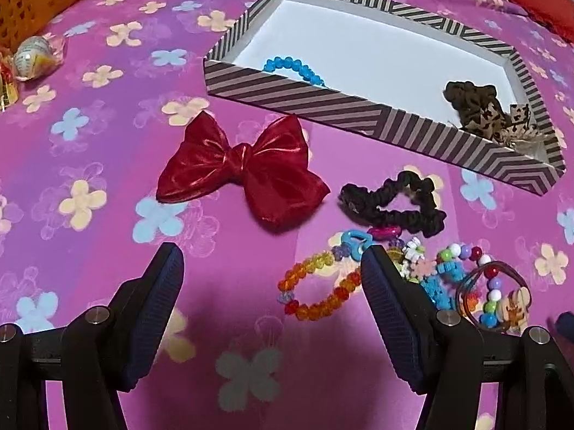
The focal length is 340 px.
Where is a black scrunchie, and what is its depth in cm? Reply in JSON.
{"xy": [364, 203], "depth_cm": 20.3}
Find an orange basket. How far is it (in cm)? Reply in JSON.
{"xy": [13, 7], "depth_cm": 30.0}
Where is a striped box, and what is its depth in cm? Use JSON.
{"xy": [249, 85], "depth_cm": 26.2}
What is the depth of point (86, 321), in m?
0.069
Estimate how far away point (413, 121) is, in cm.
23.1
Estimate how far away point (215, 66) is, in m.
0.257
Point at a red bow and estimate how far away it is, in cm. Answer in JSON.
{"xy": [282, 191], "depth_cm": 20.5}
